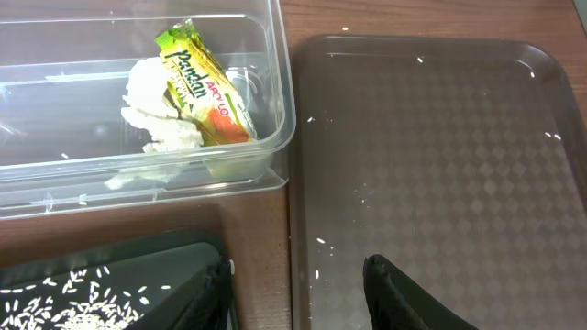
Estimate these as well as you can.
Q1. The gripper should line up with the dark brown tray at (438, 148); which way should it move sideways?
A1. right

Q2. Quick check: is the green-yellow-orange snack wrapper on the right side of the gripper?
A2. no

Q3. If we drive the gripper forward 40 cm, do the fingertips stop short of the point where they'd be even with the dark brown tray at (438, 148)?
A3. no

